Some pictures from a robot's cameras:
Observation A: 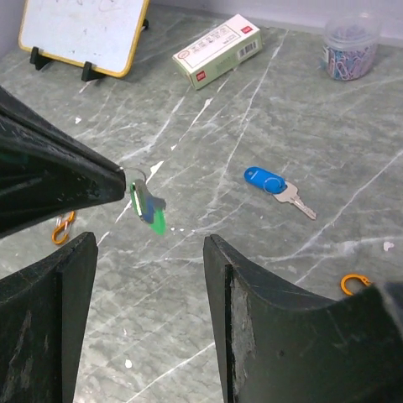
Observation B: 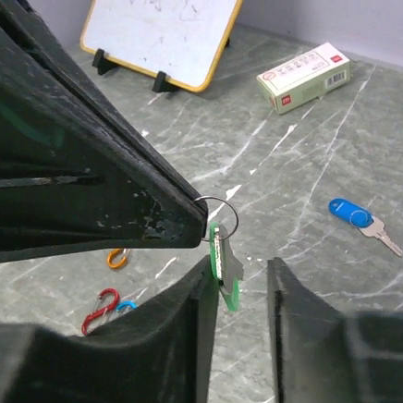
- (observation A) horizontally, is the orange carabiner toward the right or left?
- right
